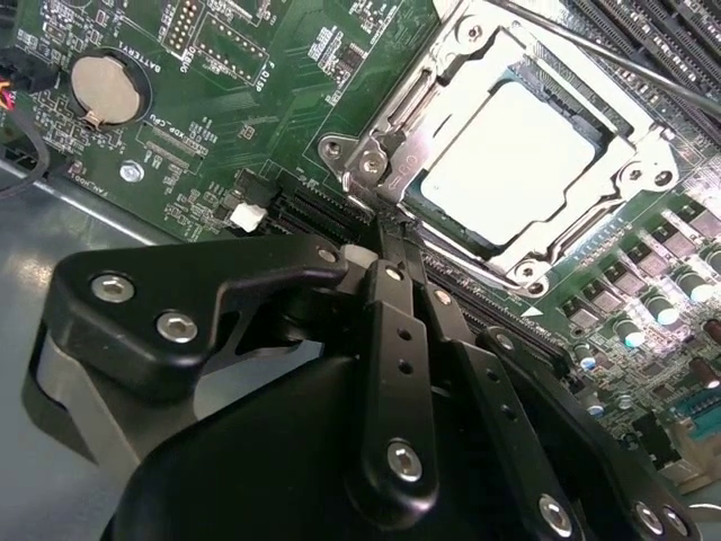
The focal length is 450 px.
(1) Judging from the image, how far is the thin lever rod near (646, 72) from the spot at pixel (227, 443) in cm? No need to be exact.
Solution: 15
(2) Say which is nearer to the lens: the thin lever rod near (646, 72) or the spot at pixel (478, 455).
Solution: spot at pixel (478, 455)
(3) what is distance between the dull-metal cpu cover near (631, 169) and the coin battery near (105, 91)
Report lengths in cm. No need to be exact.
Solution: 16
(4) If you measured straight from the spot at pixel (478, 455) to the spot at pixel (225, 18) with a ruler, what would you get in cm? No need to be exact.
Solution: 13
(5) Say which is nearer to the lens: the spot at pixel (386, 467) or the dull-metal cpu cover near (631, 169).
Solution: spot at pixel (386, 467)
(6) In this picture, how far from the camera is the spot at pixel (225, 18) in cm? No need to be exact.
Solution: 13
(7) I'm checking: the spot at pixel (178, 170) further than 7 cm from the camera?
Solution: yes
